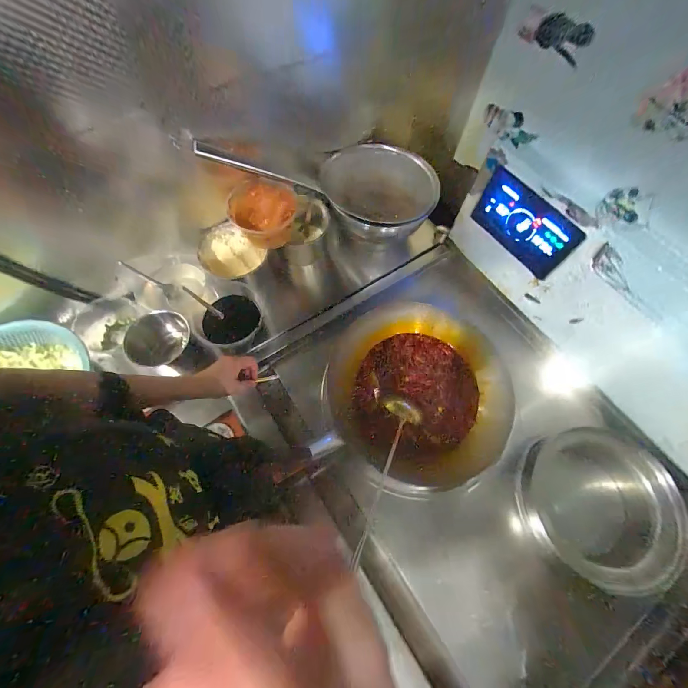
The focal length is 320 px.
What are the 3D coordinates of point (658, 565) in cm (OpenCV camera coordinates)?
(62.0, 43.8, 62.6)

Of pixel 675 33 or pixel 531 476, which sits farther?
pixel 531 476

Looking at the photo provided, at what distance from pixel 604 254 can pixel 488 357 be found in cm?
39.5

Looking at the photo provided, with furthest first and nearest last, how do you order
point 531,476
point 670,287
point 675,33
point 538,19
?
point 531,476, point 670,287, point 538,19, point 675,33

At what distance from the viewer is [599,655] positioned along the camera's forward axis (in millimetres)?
603

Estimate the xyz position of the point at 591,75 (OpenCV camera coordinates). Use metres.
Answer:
(0.414, -0.449, 0.529)

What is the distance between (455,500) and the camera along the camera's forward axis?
35.04 inches

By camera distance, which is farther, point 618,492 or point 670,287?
point 618,492

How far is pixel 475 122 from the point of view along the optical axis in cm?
71.8

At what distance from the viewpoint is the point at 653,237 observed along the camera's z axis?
1.868 feet

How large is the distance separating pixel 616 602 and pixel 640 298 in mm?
599

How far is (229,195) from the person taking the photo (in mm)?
753

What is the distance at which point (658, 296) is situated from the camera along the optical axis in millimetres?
585

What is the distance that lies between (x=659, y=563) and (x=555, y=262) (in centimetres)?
63.3

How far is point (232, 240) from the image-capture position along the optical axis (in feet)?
2.760

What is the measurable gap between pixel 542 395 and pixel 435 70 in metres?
0.788

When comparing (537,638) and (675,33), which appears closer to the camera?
(675,33)

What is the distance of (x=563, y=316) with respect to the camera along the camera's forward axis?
29.22 inches

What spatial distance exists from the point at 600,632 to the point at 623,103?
962 mm

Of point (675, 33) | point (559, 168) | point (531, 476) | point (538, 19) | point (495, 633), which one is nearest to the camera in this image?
point (675, 33)

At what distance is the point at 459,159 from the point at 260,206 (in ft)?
1.683

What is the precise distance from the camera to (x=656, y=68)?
47.4cm

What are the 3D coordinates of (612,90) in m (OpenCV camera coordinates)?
(0.441, -0.416, 0.521)
